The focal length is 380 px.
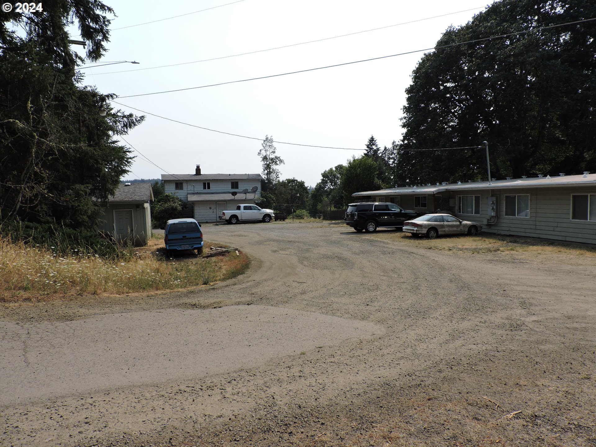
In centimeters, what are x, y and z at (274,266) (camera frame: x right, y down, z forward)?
(-79, 147, 1297)

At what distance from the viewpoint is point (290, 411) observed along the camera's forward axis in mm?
3619

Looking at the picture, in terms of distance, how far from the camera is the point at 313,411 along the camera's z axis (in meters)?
3.64

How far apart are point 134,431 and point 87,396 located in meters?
0.88

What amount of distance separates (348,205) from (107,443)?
957 inches

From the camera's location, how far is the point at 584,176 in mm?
17375

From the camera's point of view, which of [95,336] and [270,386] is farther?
[95,336]

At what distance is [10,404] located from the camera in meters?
3.57

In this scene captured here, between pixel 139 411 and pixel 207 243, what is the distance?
17816 millimetres

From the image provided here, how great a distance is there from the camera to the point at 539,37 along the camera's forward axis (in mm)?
30891

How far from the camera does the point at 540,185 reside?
1791 centimetres

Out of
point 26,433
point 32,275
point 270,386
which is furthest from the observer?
point 32,275

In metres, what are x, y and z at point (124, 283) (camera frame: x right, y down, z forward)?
(-3.97, 1.38, 8.72)

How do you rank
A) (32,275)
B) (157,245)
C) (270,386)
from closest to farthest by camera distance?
(270,386) → (32,275) → (157,245)

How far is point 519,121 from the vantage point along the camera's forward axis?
34156mm

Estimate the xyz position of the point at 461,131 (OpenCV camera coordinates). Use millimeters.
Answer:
(15891, -8936, 37031)

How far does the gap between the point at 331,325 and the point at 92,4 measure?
56.1 feet

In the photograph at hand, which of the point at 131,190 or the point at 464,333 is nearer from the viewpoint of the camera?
the point at 464,333

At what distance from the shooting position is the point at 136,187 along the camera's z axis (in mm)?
23609

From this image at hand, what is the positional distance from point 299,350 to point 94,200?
1403cm

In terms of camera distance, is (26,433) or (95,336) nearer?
(26,433)

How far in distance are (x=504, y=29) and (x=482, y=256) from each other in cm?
2856

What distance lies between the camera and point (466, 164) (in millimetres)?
37969
